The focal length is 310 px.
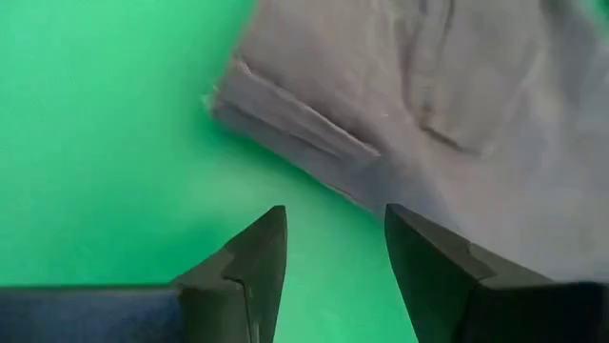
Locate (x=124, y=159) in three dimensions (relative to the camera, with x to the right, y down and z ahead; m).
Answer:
(-0.077, -0.005, 0.130)

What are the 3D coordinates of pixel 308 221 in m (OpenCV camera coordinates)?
(0.002, 0.026, 0.161)

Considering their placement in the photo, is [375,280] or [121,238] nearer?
[121,238]

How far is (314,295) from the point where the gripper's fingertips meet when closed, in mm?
69

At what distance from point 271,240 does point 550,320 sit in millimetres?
55

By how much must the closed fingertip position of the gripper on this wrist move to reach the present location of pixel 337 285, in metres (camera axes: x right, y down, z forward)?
(0.007, 0.043, 0.058)

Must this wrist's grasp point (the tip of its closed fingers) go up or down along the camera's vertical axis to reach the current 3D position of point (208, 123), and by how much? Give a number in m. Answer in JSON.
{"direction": "up", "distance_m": 0.042}

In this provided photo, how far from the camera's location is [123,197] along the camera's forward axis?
12.8 centimetres

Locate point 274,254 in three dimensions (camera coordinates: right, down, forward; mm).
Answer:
(-8, 22, 83)

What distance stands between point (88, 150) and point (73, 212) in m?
0.025

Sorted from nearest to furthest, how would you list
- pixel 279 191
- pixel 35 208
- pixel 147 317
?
1. pixel 147 317
2. pixel 35 208
3. pixel 279 191

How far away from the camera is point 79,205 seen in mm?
120

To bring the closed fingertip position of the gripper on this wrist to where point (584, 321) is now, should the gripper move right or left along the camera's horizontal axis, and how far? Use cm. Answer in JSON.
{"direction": "right", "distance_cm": 2.4}

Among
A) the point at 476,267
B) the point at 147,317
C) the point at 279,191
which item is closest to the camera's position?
the point at 147,317

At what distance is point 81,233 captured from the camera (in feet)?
0.394

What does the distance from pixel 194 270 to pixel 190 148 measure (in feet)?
0.298

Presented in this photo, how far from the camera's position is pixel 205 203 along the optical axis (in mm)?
142

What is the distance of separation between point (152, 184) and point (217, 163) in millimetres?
29

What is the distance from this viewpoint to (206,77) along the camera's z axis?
0.149 meters

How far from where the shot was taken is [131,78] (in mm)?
134

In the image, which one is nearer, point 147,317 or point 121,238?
point 147,317

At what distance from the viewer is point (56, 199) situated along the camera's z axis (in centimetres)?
11.7

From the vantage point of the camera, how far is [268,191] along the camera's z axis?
0.505ft

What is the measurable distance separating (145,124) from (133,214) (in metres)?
0.040

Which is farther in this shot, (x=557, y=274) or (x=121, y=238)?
(x=557, y=274)

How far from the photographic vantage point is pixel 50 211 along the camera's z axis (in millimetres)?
114

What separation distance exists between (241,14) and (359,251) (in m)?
0.143
